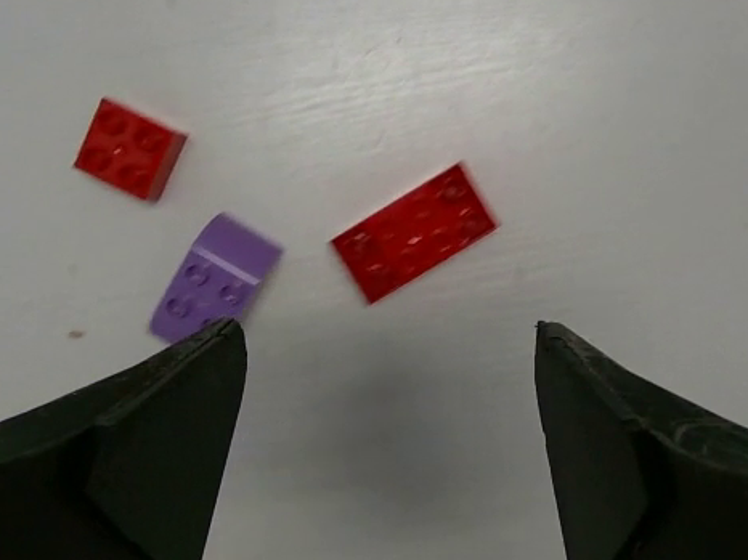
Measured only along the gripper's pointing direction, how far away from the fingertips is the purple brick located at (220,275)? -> Still 7.9 centimeters.
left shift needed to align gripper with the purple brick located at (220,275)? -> Yep.
